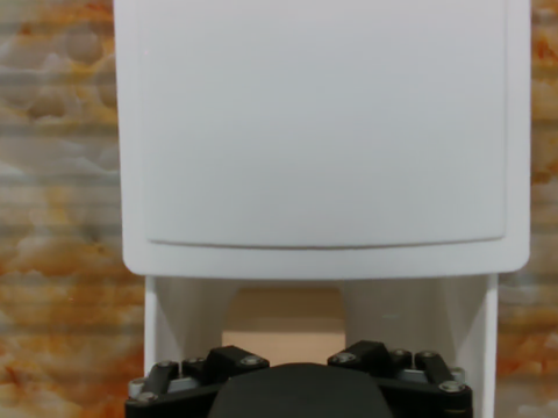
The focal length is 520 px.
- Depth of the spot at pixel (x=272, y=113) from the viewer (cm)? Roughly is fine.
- 21cm
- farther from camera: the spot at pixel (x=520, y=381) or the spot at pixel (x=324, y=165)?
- the spot at pixel (x=520, y=381)
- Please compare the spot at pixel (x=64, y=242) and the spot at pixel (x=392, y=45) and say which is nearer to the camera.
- the spot at pixel (x=392, y=45)
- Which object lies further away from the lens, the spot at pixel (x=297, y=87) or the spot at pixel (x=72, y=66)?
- the spot at pixel (x=72, y=66)
